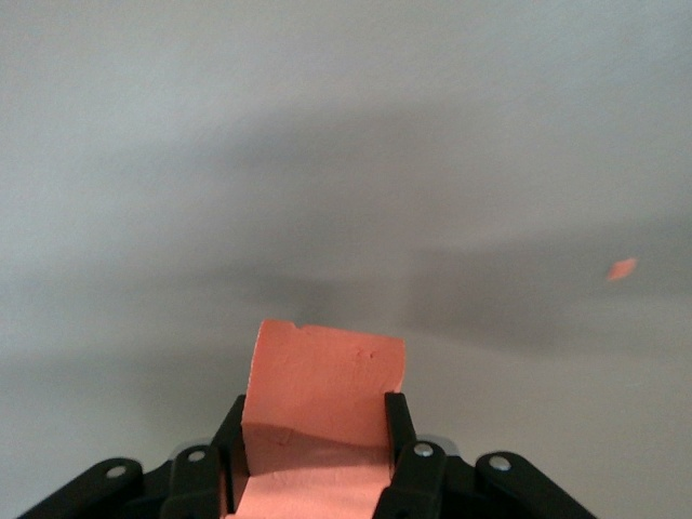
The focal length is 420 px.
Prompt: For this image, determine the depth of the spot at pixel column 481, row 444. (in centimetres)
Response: 31.7 cm

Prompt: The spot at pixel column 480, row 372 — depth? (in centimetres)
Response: 29.3 cm

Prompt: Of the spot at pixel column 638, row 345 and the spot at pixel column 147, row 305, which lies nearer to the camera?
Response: the spot at pixel column 638, row 345

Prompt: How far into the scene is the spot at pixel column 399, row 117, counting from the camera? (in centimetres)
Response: 24.0 cm

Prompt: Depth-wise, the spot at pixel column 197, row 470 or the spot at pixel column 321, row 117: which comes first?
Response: the spot at pixel column 197, row 470

